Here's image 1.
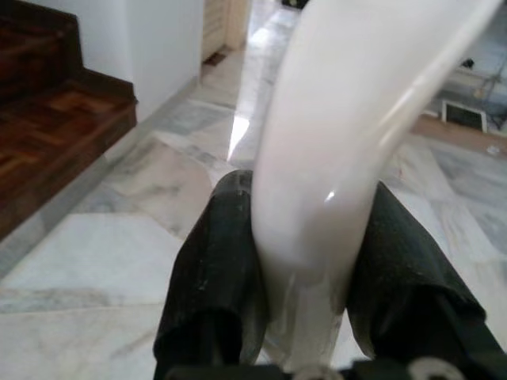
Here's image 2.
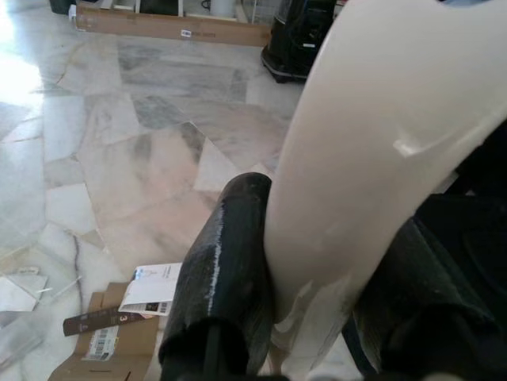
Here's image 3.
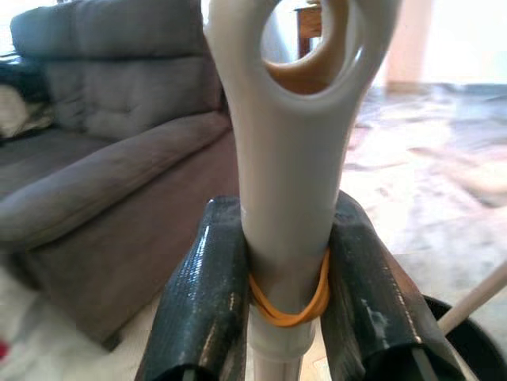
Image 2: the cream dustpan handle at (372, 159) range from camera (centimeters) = 9.0
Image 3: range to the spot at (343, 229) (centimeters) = 7.4
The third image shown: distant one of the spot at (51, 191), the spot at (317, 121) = spot at (51, 191)
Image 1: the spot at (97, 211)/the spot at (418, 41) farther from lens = spot at (97, 211)
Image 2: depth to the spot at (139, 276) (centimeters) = 78.4
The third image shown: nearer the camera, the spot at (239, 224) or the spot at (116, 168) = spot at (239, 224)
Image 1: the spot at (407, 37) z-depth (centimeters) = 8.4
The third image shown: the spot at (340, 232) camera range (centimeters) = 7.4
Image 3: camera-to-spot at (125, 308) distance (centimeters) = 92.9
